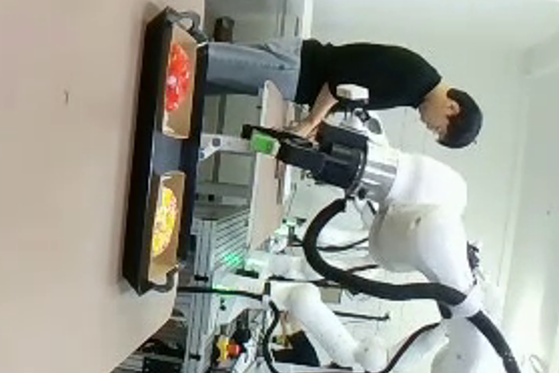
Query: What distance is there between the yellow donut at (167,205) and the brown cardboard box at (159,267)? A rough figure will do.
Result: 0.09 meters
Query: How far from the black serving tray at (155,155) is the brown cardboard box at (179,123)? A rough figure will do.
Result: 0.11 meters
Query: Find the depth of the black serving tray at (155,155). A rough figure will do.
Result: 0.94 meters
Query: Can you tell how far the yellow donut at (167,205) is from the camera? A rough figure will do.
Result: 1.02 meters
